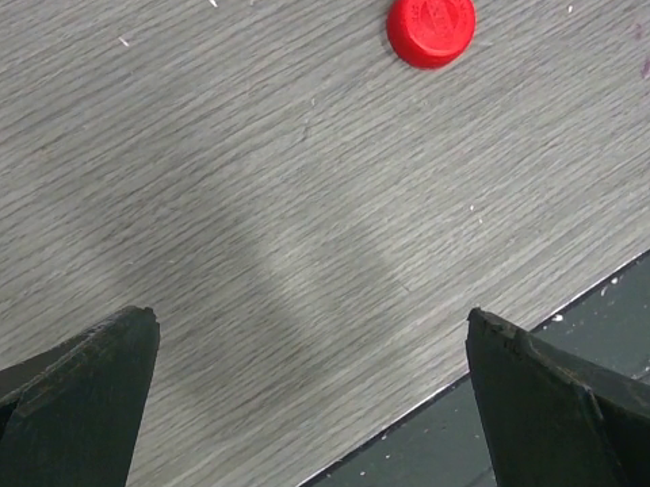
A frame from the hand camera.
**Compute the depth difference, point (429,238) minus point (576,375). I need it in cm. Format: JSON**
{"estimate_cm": 11.8}

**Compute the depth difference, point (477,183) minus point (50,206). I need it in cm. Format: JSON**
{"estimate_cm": 3.0}

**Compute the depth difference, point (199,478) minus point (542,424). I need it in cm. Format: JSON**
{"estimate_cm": 9.7}

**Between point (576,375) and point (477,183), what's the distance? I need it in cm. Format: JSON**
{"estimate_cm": 13.2}

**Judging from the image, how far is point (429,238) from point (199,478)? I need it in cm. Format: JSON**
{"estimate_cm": 12.6}

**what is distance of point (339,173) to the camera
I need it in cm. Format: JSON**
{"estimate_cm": 20.2}

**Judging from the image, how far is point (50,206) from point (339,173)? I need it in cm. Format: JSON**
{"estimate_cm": 10.3}

